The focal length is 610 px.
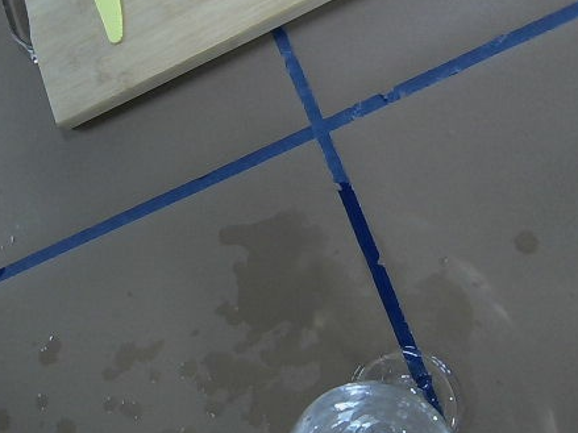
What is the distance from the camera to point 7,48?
511mm

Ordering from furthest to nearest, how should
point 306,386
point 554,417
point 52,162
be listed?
point 52,162 > point 306,386 > point 554,417

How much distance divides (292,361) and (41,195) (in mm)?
244

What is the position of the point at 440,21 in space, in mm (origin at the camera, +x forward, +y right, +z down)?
(413, 103, -133)

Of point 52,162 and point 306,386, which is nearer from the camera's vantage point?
point 306,386

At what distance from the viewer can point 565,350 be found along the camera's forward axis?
379 millimetres

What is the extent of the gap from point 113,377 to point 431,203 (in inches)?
10.53

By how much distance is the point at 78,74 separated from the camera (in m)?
0.469

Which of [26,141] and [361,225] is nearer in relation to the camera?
[361,225]

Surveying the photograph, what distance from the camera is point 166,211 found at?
460mm

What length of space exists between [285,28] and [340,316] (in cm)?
21.2

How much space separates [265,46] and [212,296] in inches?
7.41

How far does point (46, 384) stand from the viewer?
0.477 m

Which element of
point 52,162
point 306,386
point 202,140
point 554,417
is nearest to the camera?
point 554,417

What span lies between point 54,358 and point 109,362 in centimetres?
4.9

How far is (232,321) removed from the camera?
43.9 centimetres

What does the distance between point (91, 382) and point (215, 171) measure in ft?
0.614

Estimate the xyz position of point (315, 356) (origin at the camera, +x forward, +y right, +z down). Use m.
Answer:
(0.421, 0.018, 0.096)

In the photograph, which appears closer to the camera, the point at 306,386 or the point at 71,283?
the point at 306,386

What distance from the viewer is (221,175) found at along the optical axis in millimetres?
449

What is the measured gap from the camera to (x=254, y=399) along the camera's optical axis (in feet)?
1.413

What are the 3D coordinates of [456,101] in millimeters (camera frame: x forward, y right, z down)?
(407, 112, -77)

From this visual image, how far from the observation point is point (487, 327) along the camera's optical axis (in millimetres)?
392
